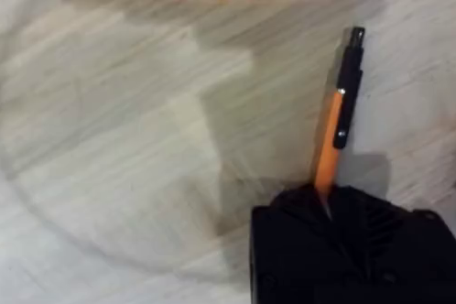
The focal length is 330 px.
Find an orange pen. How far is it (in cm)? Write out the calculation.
Pixel: (339, 122)
Edges: (329, 109), (352, 115)
Size in the image = √((352 - 329)² + (115 - 109)²) = 24 px
Real size ≈ 1.4 cm
Distance from the camera = focal length × real size / size in the image = 330 × 1.4 / 24 = 19.2 cm
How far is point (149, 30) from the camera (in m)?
0.172
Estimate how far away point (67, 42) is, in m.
0.171
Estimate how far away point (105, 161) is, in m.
0.193
